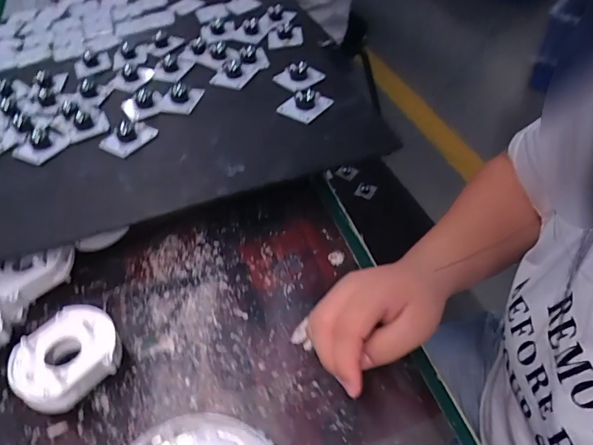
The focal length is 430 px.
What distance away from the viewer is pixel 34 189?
1.300 feet

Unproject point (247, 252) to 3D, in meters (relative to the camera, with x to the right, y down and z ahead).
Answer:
(-0.045, 0.027, 0.394)

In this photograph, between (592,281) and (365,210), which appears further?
(365,210)

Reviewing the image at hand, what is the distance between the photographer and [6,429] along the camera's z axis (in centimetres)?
31.4

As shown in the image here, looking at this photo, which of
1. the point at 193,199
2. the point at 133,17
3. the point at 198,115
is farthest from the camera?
the point at 133,17

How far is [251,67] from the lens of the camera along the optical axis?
1.702 feet

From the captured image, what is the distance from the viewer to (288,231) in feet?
1.329

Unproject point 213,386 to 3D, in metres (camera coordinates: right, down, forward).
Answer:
(-0.061, 0.121, 0.321)

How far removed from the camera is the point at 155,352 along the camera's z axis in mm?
341

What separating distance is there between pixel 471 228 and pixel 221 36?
1.350 feet

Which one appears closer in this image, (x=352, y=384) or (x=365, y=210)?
(x=352, y=384)

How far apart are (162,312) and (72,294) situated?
9.0 cm

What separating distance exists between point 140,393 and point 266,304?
11.5 cm

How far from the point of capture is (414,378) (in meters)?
0.309

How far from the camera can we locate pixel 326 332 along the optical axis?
0.906 ft

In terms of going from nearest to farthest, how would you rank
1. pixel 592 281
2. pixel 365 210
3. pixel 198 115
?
1. pixel 592 281
2. pixel 198 115
3. pixel 365 210

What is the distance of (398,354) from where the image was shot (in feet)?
0.913

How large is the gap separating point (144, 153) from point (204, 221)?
0.284 feet

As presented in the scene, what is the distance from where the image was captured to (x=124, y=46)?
56.3cm

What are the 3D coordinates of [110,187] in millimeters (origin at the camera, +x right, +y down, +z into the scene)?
(-163, -30, 381)

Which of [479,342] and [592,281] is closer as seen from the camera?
[592,281]

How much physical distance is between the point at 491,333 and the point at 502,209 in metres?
0.199

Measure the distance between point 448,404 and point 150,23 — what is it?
64.1cm
